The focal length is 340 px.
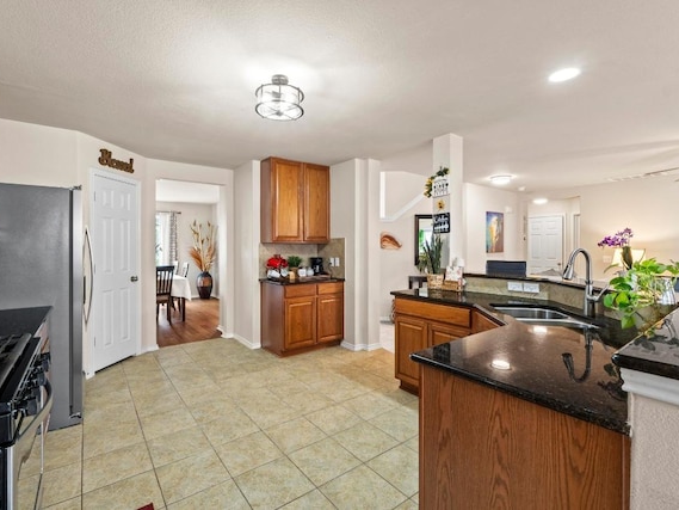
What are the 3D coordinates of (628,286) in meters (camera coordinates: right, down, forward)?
(1.22, 0.13, 1.47)

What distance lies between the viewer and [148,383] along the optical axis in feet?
10.2

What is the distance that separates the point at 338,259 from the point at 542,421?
3630 millimetres

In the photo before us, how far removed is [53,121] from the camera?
2834 mm

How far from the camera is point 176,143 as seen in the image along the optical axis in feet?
11.5

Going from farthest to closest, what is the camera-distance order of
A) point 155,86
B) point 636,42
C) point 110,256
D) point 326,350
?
point 326,350 → point 110,256 → point 155,86 → point 636,42

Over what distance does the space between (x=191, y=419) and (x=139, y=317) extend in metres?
1.97

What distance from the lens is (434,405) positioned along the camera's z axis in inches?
47.5

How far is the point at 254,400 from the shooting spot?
283 centimetres

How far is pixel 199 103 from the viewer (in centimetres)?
252

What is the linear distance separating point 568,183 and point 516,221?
121 centimetres

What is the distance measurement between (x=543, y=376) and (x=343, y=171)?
3.71 meters

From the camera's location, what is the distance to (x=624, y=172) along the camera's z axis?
5304 mm

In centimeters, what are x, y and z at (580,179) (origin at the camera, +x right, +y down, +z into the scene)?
(406, -127, 587)

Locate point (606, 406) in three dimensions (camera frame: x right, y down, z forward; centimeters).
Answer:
(66, 38, 87)

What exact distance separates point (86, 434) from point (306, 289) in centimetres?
242

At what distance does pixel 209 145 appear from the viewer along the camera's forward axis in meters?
3.56

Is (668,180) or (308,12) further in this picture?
(668,180)

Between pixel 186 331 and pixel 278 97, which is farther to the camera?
pixel 186 331

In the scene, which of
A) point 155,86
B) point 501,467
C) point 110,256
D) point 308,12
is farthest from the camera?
point 110,256

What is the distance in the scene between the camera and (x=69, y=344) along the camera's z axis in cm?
229

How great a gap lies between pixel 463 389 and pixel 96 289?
3.61 metres
